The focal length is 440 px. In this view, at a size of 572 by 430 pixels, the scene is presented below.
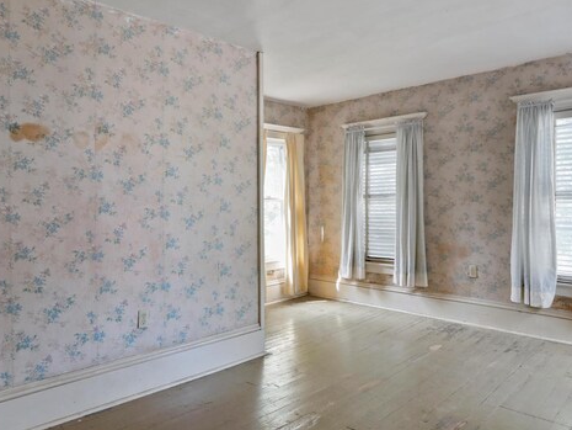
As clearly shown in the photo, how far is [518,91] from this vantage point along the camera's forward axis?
427cm

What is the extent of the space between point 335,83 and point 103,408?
3.76 meters

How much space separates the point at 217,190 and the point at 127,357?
136 cm

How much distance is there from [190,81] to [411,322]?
3.29 m

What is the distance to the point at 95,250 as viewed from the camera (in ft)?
8.65

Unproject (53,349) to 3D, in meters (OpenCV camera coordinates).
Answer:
(-1.34, 0.77, 2.45)

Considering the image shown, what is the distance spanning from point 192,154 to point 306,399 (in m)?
1.87

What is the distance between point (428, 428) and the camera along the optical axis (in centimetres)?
249

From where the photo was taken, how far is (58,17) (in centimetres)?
249

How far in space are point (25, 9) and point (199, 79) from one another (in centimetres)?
122

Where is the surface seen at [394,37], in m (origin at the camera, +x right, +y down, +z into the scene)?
(0.84, -1.38, 3.47)

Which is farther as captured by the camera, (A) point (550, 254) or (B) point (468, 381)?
(A) point (550, 254)

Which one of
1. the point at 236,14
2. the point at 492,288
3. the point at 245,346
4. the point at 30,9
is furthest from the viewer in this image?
the point at 492,288

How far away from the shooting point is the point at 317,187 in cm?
596

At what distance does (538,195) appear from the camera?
159 inches

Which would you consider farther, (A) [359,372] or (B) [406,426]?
(A) [359,372]

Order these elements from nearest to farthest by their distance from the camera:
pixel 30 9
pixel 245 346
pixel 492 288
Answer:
1. pixel 30 9
2. pixel 245 346
3. pixel 492 288

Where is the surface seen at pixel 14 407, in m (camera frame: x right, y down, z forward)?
(-1.46, 1.03, 2.27)

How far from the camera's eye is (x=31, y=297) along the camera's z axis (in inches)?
93.1

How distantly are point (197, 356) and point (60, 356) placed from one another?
99 centimetres

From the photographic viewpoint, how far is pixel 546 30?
3415 millimetres

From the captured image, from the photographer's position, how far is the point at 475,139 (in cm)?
455
